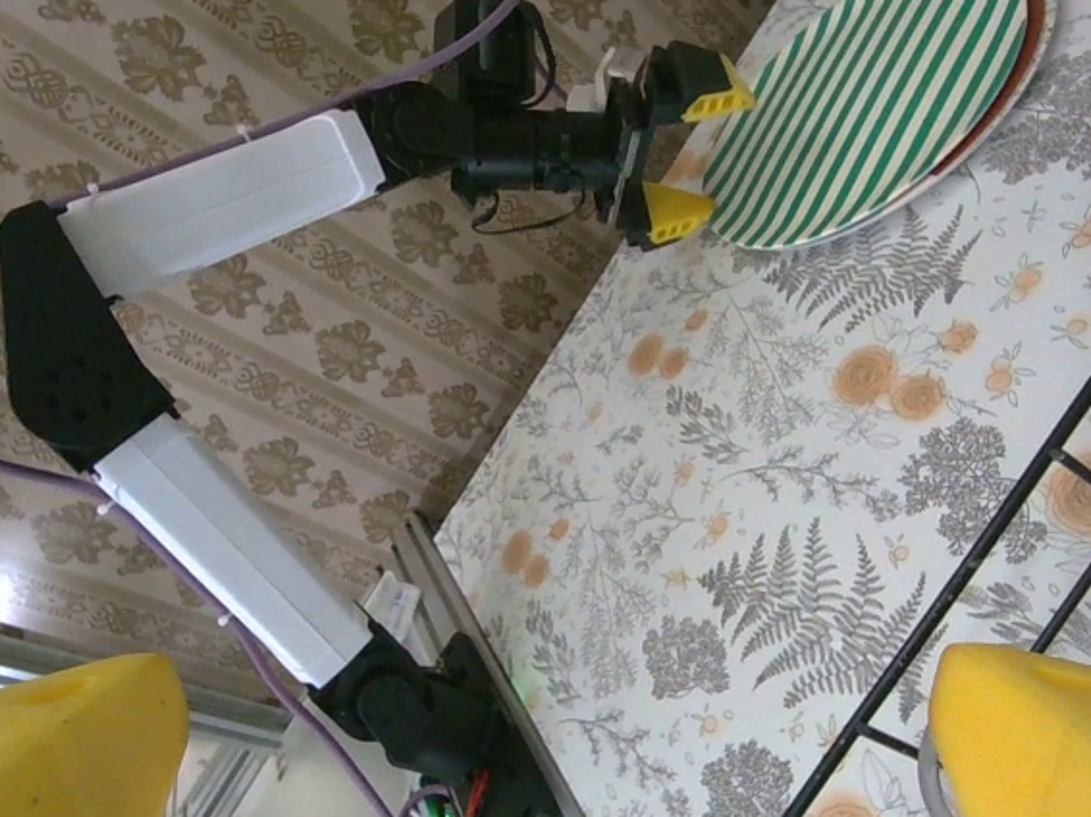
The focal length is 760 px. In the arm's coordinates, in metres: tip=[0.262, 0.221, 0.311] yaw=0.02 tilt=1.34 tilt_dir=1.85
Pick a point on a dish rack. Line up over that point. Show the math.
Dish rack: at (1051, 455)
Where the gripper would land: below the image
Gap right in the image ≈ 0.042 m
Gap up in the image ≈ 0.113 m
Image right, in the arm's axes = (cos(yaw), sin(yaw)) = (cos(0.02), sin(0.02)) = (1.000, 0.020)
Image up, in the arm's axes = (-sin(yaw), cos(yaw)) = (-0.020, 1.000)
Move = gap right × image right + gap up × image up = 0.042 × (1.000, 0.020) + 0.113 × (-0.020, 1.000) = (0.040, 0.114) m
Goal = tip + move = (0.262, 0.221) + (0.040, 0.114) = (0.302, 0.335) m
Distance to move = √(0.040² + 0.114²) = 0.121 m
Already lined up (within 0.02 m)? 0.121 ≥ 0.02, so no
